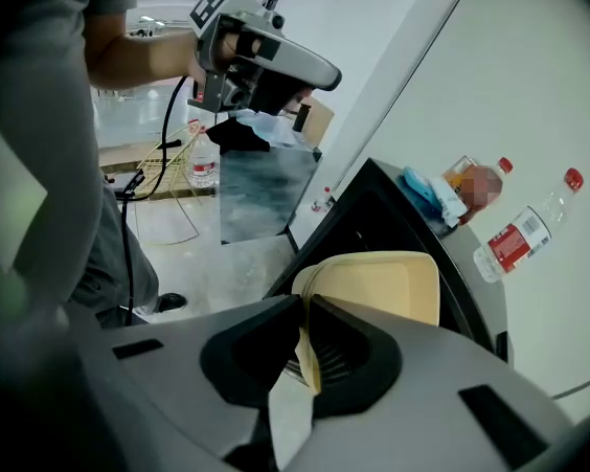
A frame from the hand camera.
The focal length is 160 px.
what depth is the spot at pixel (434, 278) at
~5.7 inches.

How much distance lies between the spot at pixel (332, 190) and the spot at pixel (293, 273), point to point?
~30.8 inches.

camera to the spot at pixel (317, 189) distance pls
~40.8 inches.

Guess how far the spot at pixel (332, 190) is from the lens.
~43.7 inches.

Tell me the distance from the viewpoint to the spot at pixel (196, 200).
~51.0 inches.

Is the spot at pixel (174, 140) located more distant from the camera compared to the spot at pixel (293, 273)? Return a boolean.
True

